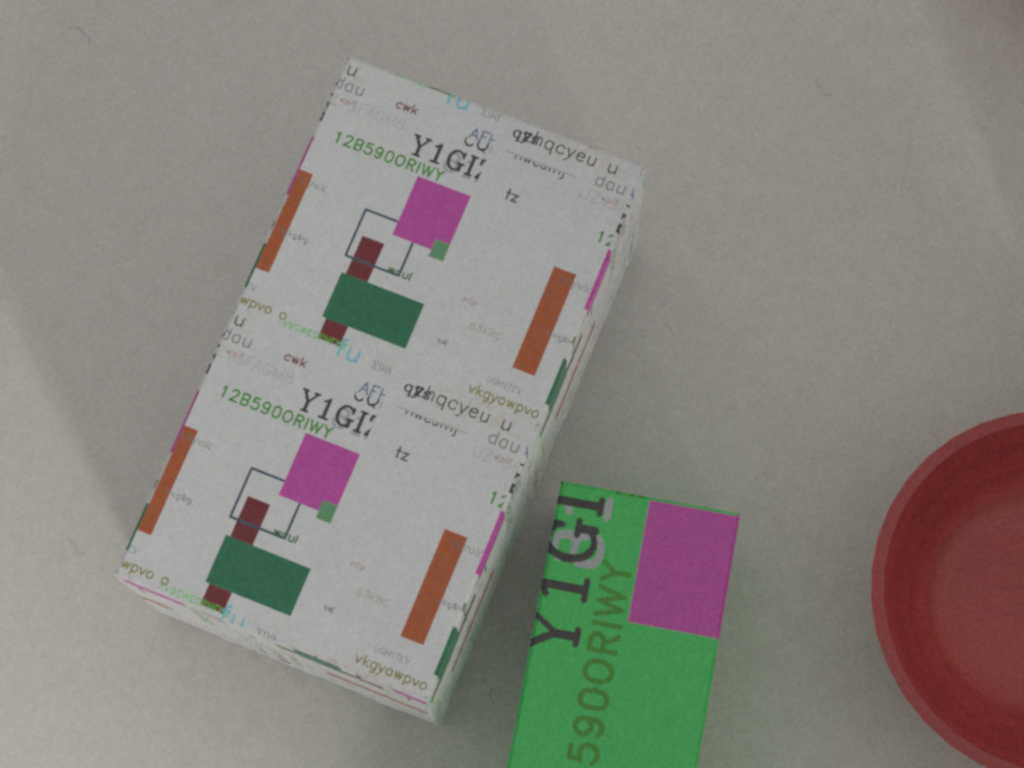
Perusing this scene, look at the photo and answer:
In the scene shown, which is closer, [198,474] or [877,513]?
[198,474]

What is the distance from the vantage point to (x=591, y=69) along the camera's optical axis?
0.555m

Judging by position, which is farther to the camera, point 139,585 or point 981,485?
point 981,485

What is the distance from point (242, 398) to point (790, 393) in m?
0.142

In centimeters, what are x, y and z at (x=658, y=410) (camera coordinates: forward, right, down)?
(53.3, 3.6, 0.7)

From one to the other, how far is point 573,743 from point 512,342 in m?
0.090

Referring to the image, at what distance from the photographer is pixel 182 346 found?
21.20 inches

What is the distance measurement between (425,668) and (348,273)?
9.0cm

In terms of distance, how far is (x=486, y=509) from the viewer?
465 mm

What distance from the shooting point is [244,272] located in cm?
54.3

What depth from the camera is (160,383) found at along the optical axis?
53.6 cm

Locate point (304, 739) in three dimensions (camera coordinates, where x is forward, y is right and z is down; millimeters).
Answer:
(515, -50, 85)

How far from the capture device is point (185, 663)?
519mm

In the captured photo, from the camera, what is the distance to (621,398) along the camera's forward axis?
1.751 ft

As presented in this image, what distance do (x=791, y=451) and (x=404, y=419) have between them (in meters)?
0.110

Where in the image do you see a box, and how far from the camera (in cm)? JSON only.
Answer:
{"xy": [388, 390], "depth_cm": 47.2}

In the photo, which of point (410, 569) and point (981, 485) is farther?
point (981, 485)

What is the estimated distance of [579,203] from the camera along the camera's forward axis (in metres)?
0.482
